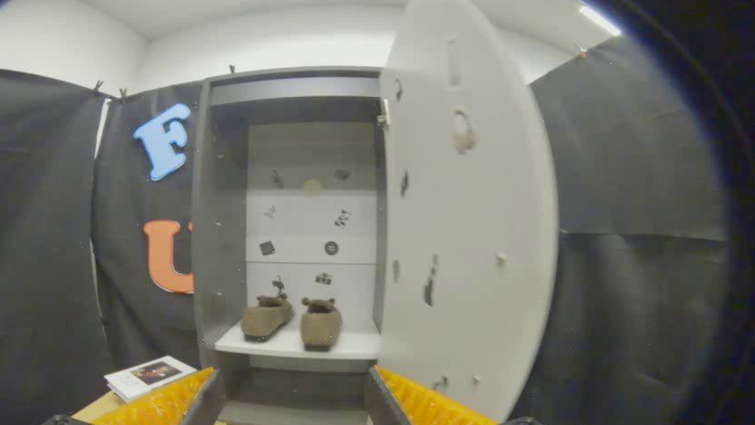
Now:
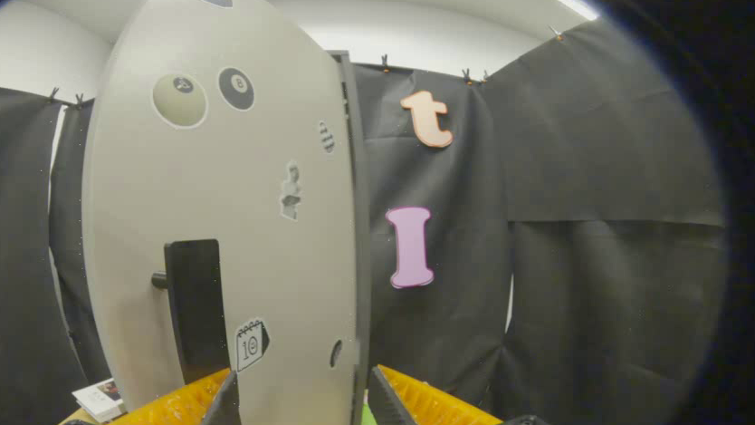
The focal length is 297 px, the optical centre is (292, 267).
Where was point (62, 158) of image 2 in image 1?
[106, 150]
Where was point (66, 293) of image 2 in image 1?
[106, 280]
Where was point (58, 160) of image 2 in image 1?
[101, 152]
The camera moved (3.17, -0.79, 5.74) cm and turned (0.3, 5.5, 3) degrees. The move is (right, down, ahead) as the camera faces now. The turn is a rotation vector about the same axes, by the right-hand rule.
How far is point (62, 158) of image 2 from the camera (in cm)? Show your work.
Same point in image 1: (106, 150)
Lens distortion: too large to triangulate
Depth ≈ 90.5 cm
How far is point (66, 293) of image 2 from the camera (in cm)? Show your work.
Same point in image 1: (106, 280)
Lens distortion: too large to triangulate
Depth ≈ 94.8 cm
